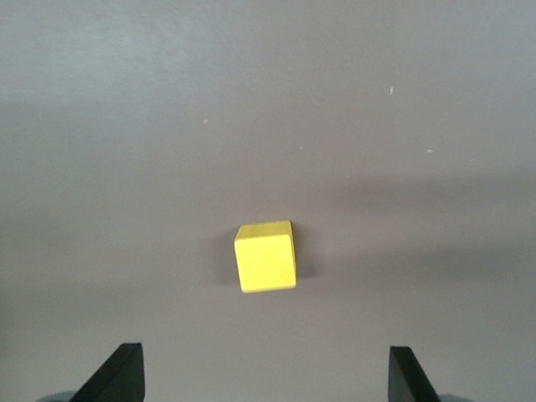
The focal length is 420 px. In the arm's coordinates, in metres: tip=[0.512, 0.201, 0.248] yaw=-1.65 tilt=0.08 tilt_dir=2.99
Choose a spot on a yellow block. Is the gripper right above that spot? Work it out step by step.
Yellow block: pixel (265, 251)
Spot straight below the gripper: (285, 215)
Gap right in the picture ≈ -0.017 m
Gap up in the picture ≈ -0.019 m
Picture right, in the arm's axes = (cos(yaw), sin(yaw)) = (cos(-1.65), sin(-1.65)) = (-0.079, -0.997)
Picture up, in the arm's axes = (-sin(yaw), cos(yaw)) = (0.997, -0.079)
Move = gap right × picture right + gap up × picture up = -0.017 × (-0.079, -0.997) + (-0.019) × (0.997, -0.079) = (-0.018, 0.018) m
Target = tip + move = (0.512, 0.201) + (-0.018, 0.018) = (0.494, 0.219) m
Length of the move = √((-0.018)² + 0.018²) = 0.025 m
Lined up (within 0.02 m)? 0.025 ≥ 0.02, so no
